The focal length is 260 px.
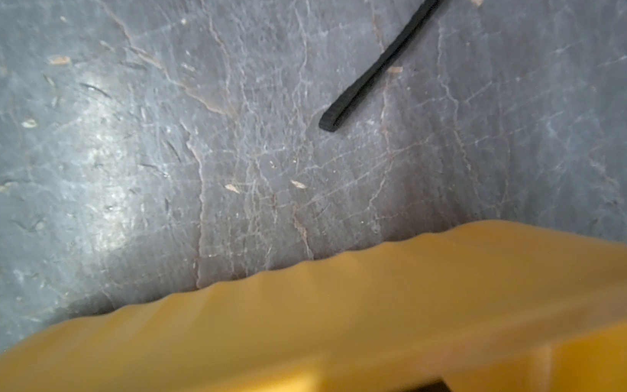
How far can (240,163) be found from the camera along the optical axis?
9.4 cm

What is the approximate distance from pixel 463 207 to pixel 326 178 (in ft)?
0.200

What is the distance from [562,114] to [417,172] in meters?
0.068

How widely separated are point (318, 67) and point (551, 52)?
9.7 cm

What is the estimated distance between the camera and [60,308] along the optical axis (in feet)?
0.293

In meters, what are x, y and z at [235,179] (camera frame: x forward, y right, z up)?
(0.094, -0.029, 0.006)

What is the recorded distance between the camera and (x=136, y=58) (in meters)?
0.083

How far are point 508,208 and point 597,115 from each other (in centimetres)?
5.4

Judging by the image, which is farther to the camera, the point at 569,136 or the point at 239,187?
the point at 569,136

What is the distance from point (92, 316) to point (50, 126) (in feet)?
0.208

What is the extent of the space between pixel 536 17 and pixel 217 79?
5.00 inches

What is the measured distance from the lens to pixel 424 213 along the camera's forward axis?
110mm

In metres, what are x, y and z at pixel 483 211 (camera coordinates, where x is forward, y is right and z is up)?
(0.114, 0.073, -0.006)

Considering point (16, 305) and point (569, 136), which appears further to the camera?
point (569, 136)

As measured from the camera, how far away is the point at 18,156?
0.265 ft

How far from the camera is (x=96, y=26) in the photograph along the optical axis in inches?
3.16

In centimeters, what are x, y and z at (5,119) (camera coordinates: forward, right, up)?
(7.9, -10.1, 2.3)

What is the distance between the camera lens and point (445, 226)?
0.367 ft

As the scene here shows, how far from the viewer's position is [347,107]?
91 mm

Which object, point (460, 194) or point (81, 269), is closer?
point (81, 269)

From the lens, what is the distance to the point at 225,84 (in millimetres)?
89
